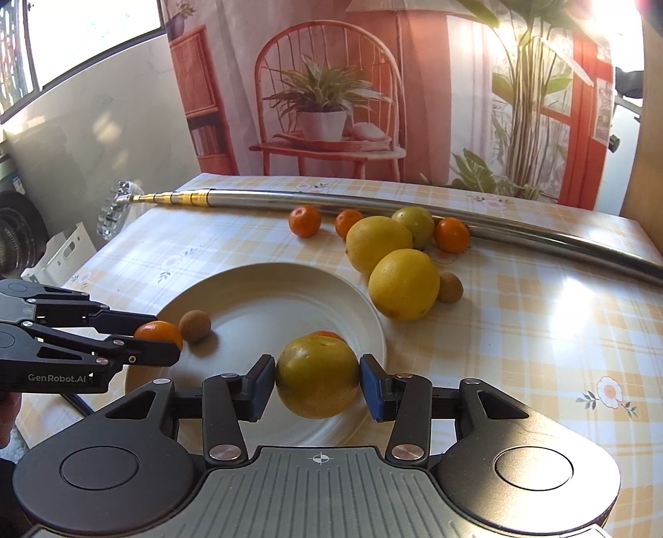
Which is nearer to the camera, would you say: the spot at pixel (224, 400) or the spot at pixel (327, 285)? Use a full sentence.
Comparing how far the spot at pixel (224, 400) and the spot at pixel (327, 285) are from the camera, the nearer is the spot at pixel (224, 400).
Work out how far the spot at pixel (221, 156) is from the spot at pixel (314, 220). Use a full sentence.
A string stretched from the spot at pixel (221, 156) to the spot at pixel (314, 220) would measure 75 centimeters.
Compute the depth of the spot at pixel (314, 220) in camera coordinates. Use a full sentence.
The spot at pixel (314, 220) sits 35 centimeters from the camera.
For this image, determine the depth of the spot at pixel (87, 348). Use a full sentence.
The estimated depth of the spot at pixel (87, 348) from the camera is 14 centimeters.
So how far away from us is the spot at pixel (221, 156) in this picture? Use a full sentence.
From the viewpoint of this photo, the spot at pixel (221, 156) is 93 centimeters away.
